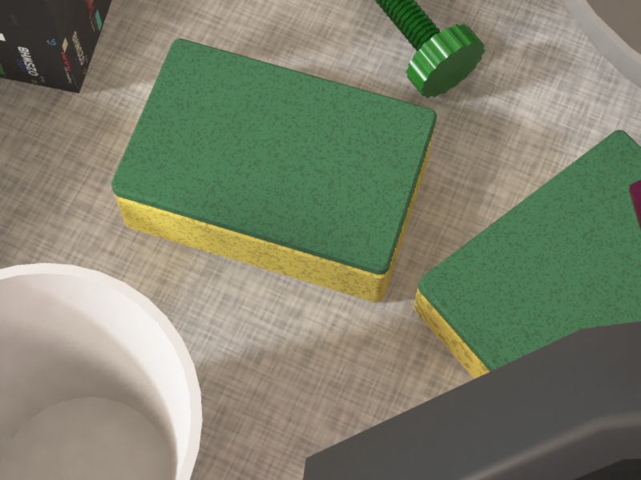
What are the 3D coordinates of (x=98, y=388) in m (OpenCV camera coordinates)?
(-0.072, 0.048, 0.383)

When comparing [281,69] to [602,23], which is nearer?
[602,23]

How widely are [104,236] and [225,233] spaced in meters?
0.05

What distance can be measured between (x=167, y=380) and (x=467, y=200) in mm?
139

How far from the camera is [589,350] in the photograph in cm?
18.6

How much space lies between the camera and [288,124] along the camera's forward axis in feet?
1.30

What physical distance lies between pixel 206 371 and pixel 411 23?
147 millimetres

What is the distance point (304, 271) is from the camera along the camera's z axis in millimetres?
399

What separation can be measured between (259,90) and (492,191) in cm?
9.2

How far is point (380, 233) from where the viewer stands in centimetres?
38.1

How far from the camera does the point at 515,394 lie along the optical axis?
18.9 centimetres

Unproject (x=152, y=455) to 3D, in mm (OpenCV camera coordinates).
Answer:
(-54, 70, 382)

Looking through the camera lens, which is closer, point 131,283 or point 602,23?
point 602,23

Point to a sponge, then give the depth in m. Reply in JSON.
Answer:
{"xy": [275, 169], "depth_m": 0.390}

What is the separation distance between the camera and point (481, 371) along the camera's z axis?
38.3cm

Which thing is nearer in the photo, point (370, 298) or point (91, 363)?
point (91, 363)

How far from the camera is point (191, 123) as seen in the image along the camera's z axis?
1.302 feet

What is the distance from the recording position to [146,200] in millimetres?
386
